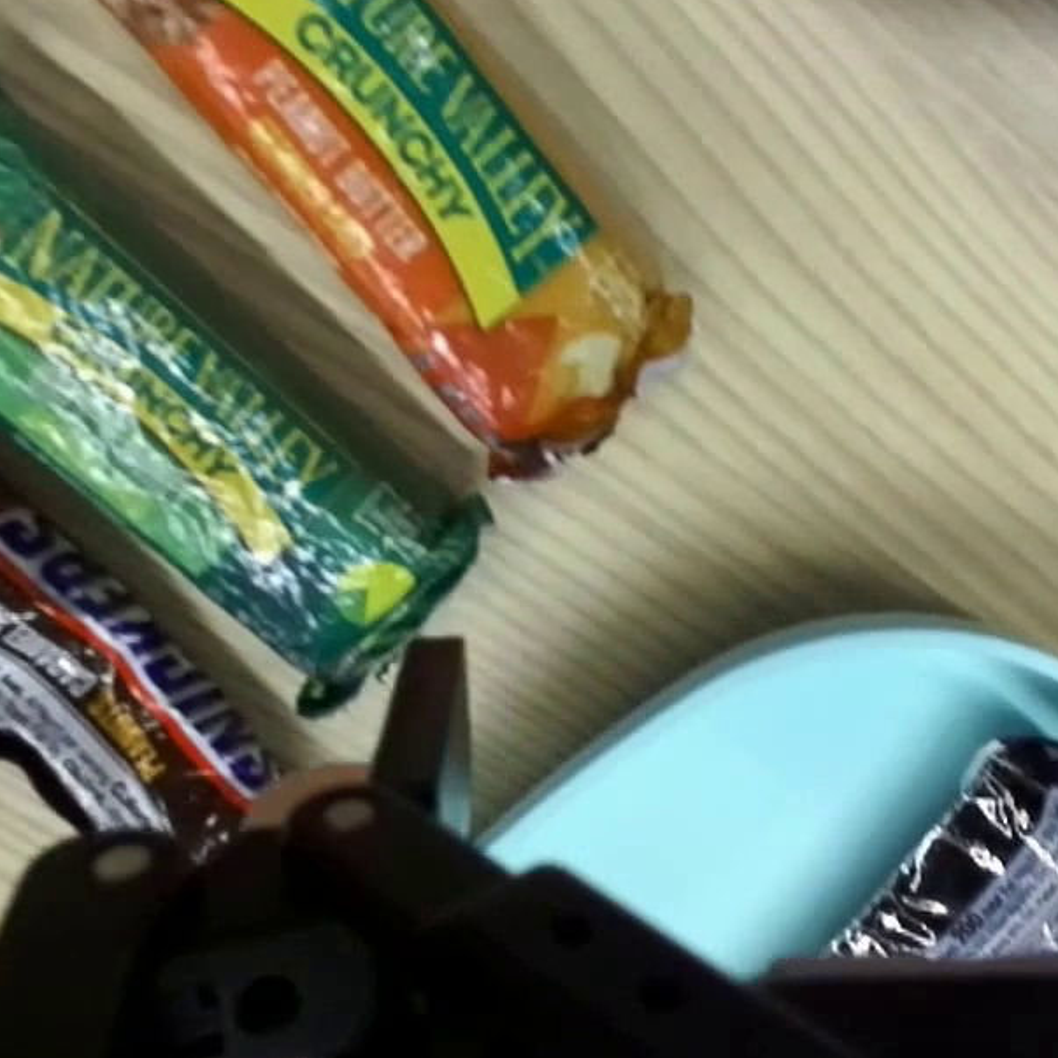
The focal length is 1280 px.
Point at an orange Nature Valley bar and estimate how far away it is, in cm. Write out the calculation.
Pixel: (276, 9)
Edge pixels: (287, 202), (475, 44)
Size in the image = √((475 - 287)² + (202 - 44)²) = 246 px
True size ≈ 3.7 cm
Depth = focal length · true size / size in the image = 1280 · 3.7 / 246 = 19.3 cm
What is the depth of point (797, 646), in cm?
22.4
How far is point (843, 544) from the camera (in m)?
0.248
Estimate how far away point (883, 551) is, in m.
0.248
